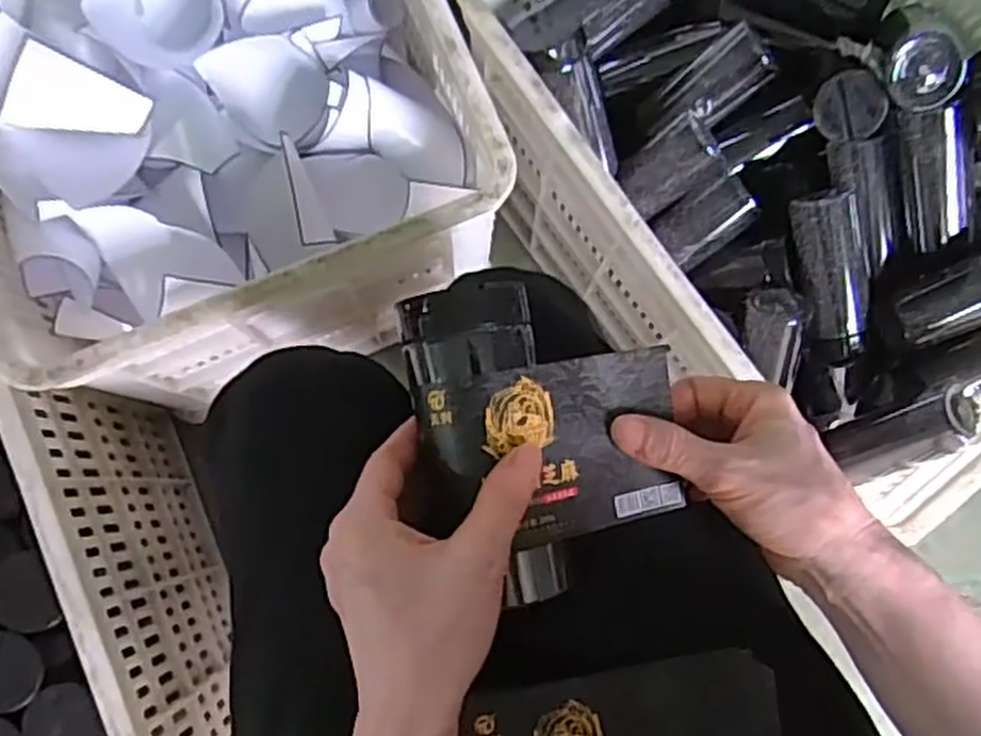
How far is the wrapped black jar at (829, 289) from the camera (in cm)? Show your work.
Edge pixels: (818, 195), (848, 361)
True span ≈ 16.3 cm
Span in pixels = √((848 − 818)² + (361 − 195)²) = 169 px
Focal length ≈ 810 px
Distance = focal length × true span ÷ span in pixels = 810 × 16.3 ÷ 169 = 78.1 cm
